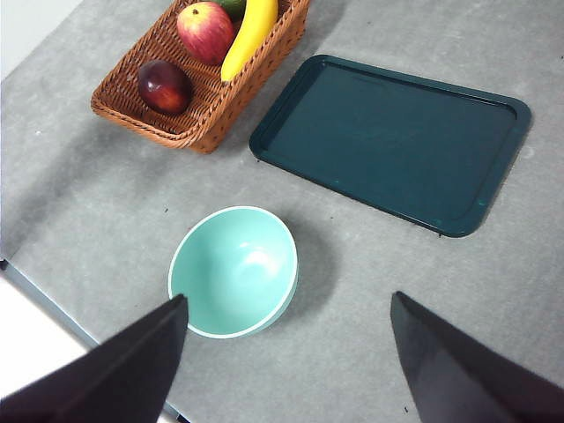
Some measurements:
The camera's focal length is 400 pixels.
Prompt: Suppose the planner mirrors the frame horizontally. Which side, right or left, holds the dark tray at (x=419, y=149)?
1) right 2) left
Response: 2

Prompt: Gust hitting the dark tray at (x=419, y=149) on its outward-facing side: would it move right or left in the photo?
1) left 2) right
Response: 1

